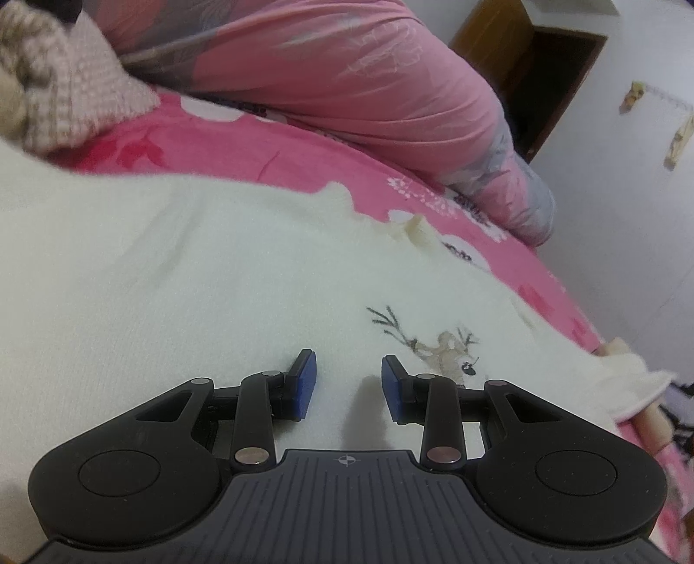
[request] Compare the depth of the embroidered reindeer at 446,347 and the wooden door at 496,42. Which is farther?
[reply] the wooden door
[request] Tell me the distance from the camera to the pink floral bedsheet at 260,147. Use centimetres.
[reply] 36.3 centimeters
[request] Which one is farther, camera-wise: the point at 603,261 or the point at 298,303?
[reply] the point at 603,261
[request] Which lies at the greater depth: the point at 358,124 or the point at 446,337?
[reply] the point at 358,124
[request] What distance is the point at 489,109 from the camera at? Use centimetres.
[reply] 56.5 centimeters
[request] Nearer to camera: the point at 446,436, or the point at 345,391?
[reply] the point at 446,436
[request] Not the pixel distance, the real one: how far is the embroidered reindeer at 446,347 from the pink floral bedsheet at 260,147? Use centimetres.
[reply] 31.2 centimeters
